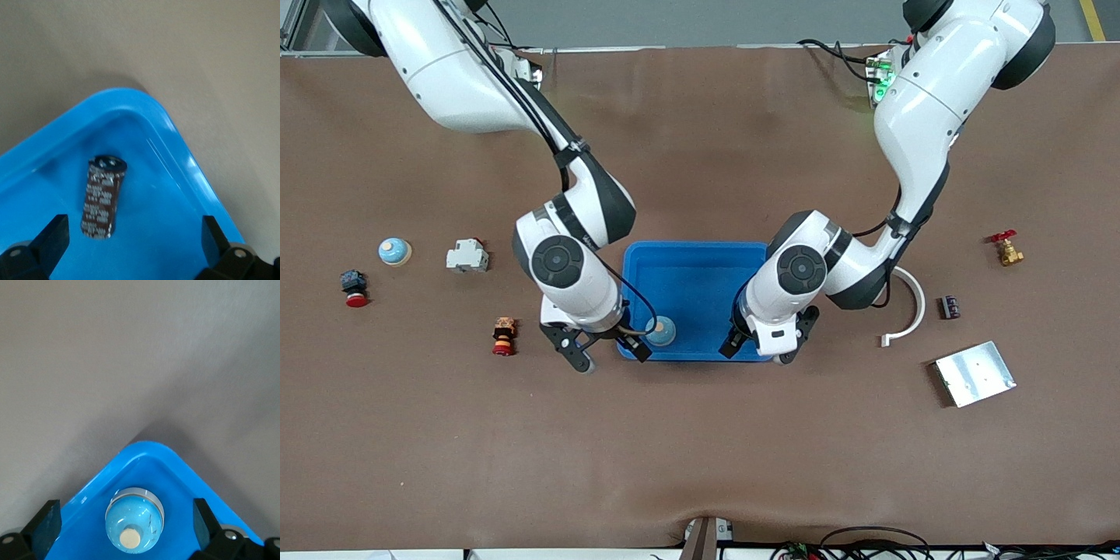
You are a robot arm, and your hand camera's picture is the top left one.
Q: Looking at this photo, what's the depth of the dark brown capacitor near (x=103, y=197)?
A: 16.7 centimetres
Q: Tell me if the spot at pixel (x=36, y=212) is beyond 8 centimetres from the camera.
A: yes
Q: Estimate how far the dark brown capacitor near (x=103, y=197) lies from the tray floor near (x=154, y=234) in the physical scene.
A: 7.9 centimetres
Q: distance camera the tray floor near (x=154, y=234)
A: 21.4 centimetres
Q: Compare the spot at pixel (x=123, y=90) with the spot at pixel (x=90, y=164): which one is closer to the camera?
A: the spot at pixel (x=123, y=90)
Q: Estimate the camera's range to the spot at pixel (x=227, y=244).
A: 11.4 centimetres
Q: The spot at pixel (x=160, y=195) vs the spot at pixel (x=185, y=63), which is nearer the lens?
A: the spot at pixel (x=185, y=63)
